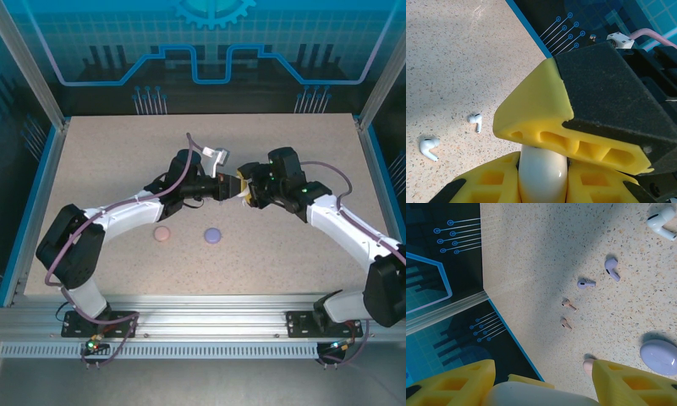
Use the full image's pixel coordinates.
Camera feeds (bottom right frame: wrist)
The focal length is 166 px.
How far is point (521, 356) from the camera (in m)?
0.787
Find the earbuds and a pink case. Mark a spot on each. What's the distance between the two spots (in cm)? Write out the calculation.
Earbuds: at (611, 268), depth ≈ 22.0 cm
Pink case: at (589, 365), depth ≈ 34.6 cm
Difference in the image plane ≈ 17.5 cm
Depth difference = 34.6 − 22.0 = 12.6 cm
Total distance = √(difference in the image plane² + depth difference²) = √(17.5² + 12.6²) = 21.6 cm
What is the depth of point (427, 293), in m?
0.631
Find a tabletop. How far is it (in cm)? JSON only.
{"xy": [533, 254], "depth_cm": 36.3}
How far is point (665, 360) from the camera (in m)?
0.204
